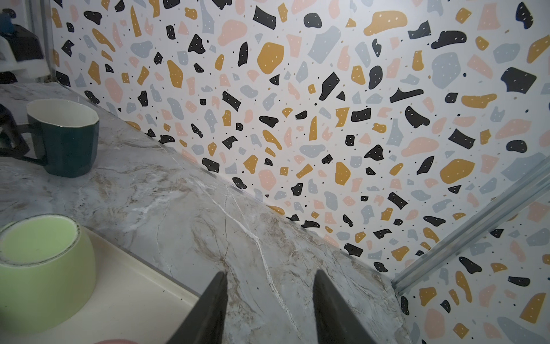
Would the dark green mug at (62, 127) need a longer hook than the light green mug at (46, 250) to pull it in to the camera? Answer: Yes
If the camera may only move in a straight line, which of the dark green mug at (62, 127) or the light green mug at (46, 250) is the longer trip to bump? Answer: The dark green mug
